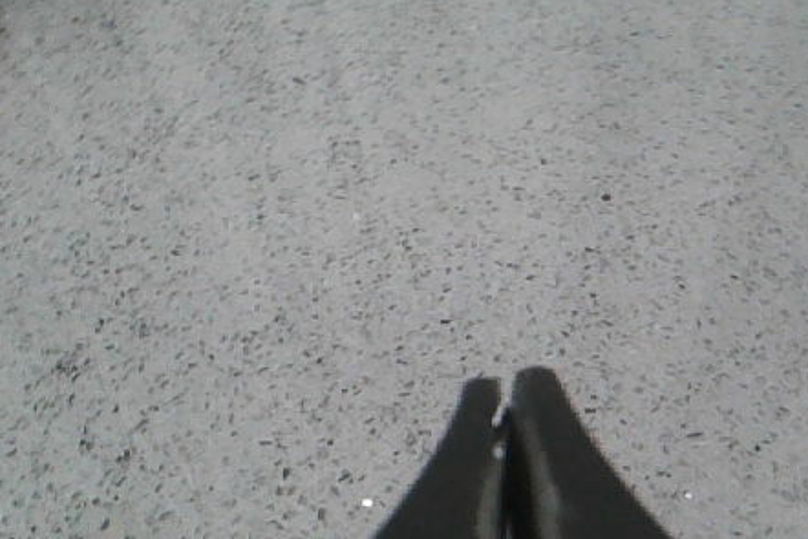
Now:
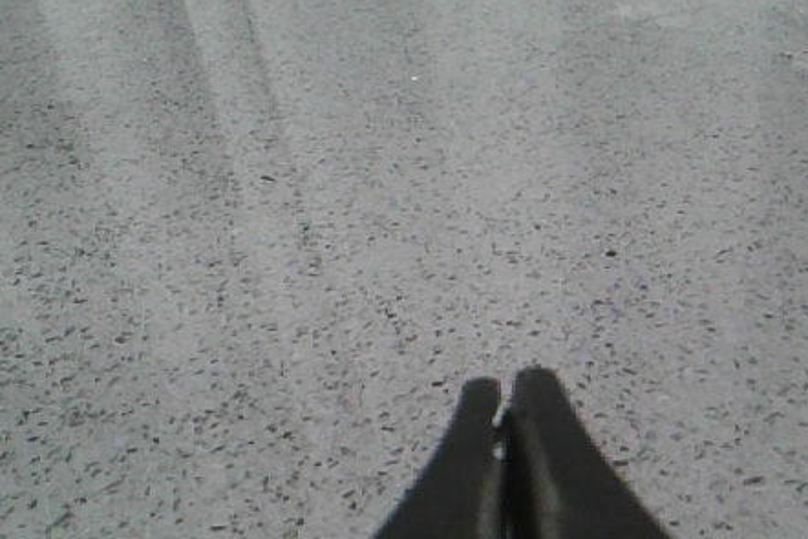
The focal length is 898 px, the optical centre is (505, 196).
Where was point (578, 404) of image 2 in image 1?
[561, 352]
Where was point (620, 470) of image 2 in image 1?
[590, 419]
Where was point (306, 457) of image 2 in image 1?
[335, 383]
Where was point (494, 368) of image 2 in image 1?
[493, 310]
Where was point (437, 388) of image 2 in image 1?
[444, 326]
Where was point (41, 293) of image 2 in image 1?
[102, 196]
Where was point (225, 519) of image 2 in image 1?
[270, 435]
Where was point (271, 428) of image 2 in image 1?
[306, 353]
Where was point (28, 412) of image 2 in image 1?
[103, 320]
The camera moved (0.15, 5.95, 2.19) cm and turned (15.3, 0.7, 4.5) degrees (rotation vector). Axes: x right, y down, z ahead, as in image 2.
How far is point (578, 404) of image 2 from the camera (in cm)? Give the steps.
In image 1: (561, 352)
Lens distortion: small
Corrected for the turn = (561, 352) rotated by (-15.3, -0.7, -4.5) degrees = (577, 612)
Parallax in y = 612 - 404 = 208 px
Pixels from centre = 612 - 196 = 416 px
Depth = (focal length × move down - pixels from centre × move ahead) / parallax = (898 × 5.95 - 416 × 2.19) / 208 = (5343.1 - 911.04) / 208 = 4432.06 / 208 = 21.3 cm
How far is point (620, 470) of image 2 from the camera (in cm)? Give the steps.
In image 1: (590, 419)
Lens distortion: small
Corrected for the turn = (590, 419) rotated by (-15.3, -0.7, -4.5) degrees = (617, 690)
Parallax in y = 690 - 470 = 220 px
Pixels from centre = 690 - 196 = 494 px
Depth = (focal length × move down - pixels from centre × move ahead) / parallax = (898 × 5.95 - 494 × 2.19) / 220 = (5343.1 - 1081.86) / 220 = 4261.24 / 220 = 19.4 cm
